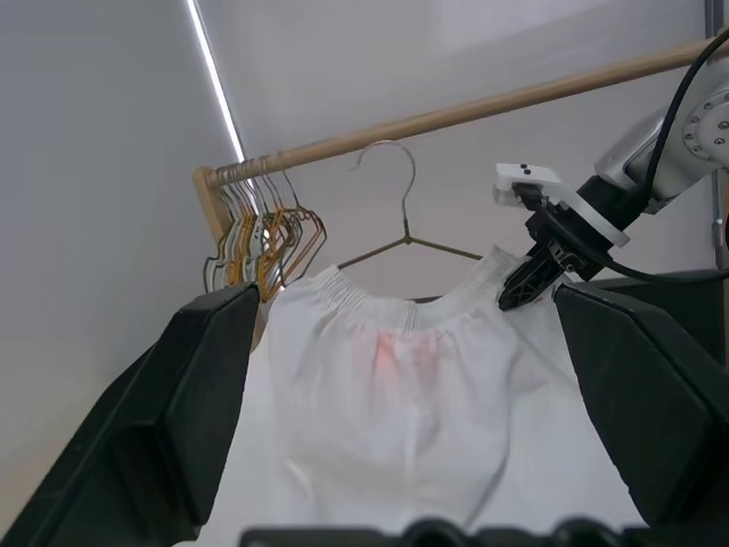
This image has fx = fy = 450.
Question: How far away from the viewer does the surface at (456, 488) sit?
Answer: 32.0 centimetres

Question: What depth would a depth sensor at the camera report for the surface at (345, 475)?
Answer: 33.4 centimetres

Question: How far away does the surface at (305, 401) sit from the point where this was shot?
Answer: 35.5 centimetres

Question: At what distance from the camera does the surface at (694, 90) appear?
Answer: 30.0 centimetres

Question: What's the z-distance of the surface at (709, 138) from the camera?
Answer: 30.2 centimetres

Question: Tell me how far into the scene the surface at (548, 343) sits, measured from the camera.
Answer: 36.9 centimetres

